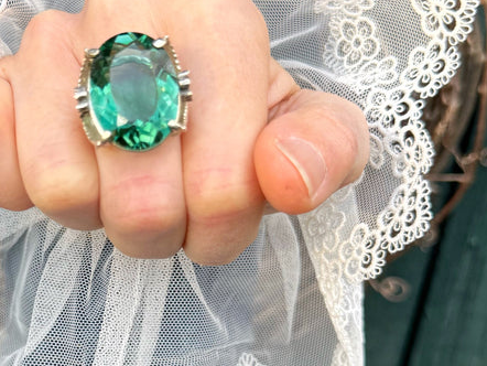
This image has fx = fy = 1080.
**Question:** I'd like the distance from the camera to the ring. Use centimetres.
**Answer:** About 22.8 centimetres.

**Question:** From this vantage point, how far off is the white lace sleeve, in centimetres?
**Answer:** Close to 28.5 centimetres.

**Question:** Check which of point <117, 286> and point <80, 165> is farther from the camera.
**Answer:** Point <117, 286>, I'd say.

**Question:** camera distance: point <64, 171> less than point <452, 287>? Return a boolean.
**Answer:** True

